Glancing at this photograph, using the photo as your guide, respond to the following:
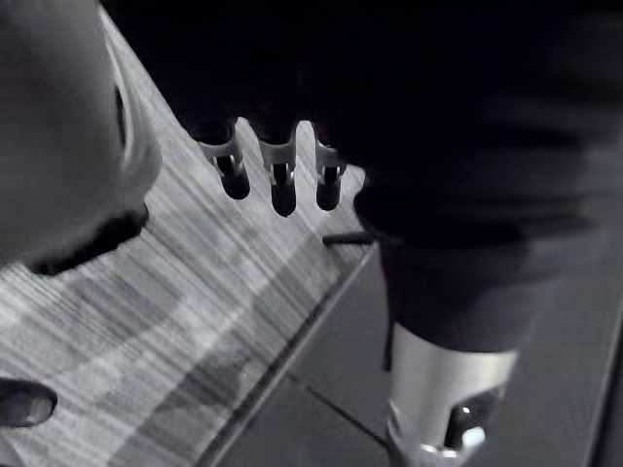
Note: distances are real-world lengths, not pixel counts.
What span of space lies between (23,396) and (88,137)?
20.65 inches

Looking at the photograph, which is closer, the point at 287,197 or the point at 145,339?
the point at 287,197

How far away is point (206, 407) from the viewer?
62.7 centimetres

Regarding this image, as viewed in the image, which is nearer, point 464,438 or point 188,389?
point 464,438

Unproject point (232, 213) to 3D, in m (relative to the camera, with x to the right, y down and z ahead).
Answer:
(-0.187, -0.066, 0.629)

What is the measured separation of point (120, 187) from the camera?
173 mm

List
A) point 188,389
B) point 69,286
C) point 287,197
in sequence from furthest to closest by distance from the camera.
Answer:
point 188,389
point 69,286
point 287,197

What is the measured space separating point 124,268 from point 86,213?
0.42 m

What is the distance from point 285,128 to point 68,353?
591 mm

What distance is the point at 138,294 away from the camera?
0.54 metres

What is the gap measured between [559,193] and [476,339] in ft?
0.12

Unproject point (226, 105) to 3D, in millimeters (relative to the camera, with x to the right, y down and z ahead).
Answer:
(-28, -42, 89)

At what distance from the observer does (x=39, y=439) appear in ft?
1.55

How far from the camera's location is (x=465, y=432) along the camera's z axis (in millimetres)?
96

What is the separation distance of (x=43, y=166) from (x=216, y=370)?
61.3 centimetres

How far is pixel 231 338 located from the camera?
648mm

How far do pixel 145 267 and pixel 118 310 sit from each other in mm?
86

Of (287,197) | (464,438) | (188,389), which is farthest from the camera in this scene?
(188,389)

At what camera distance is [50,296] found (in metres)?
0.47

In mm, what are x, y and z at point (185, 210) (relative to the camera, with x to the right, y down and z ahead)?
(-261, -66, 574)

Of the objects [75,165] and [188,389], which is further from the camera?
[188,389]

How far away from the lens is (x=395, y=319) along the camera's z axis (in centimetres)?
8.4

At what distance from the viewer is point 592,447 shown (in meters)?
0.19
